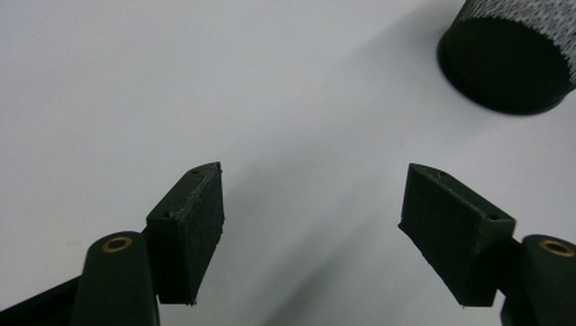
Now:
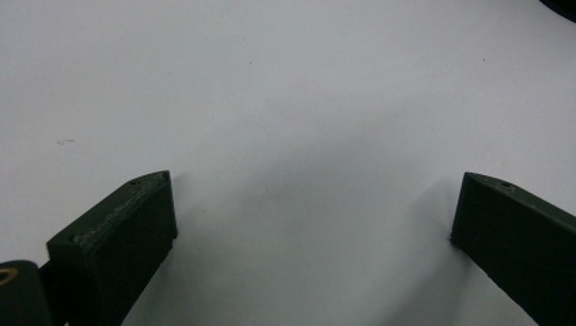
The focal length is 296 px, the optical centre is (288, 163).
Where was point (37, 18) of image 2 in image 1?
[36, 119]
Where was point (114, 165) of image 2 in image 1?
hidden
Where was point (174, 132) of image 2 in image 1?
hidden
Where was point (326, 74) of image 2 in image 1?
[279, 161]
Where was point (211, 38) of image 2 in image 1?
[184, 132]
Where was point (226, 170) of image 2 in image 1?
hidden
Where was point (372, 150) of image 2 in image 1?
[315, 228]
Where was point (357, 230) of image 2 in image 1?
[302, 297]
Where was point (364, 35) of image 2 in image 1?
[310, 123]
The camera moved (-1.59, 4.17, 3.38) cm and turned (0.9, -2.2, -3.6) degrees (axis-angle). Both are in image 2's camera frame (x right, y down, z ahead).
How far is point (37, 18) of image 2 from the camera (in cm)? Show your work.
In image 1: (36, 119)
Lens distortion: small
Without the rotation = (36, 119) rotated by (-0.9, 2.2, 3.6) degrees = (59, 110)
Disparity in y = 110 − 18 = 92 px
Pixels from centre = 110 − 163 = -53 px
Depth = (focal length × move down − pixels from centre × move ahead) ÷ disparity = (296 × 4.17 − (-53) × 3.38) ÷ 92 = (1234.32 − (-179.14)) ÷ 92 = 1413.46 ÷ 92 = 15.4 cm
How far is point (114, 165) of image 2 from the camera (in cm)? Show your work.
In image 1: hidden, so can't triangulate
Depth ≈ 11.3 cm
